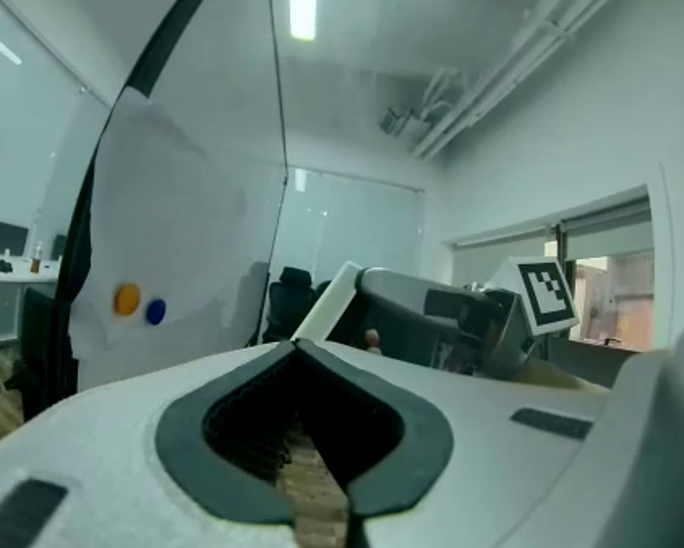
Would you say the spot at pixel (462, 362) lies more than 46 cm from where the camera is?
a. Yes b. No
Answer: b.
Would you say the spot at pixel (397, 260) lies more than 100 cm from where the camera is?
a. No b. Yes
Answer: b.
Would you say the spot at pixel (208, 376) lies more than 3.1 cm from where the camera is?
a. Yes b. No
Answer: a.
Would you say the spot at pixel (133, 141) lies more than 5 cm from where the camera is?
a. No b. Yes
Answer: b.
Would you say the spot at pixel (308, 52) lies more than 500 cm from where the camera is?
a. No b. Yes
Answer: a.
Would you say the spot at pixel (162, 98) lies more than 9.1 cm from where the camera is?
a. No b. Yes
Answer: b.
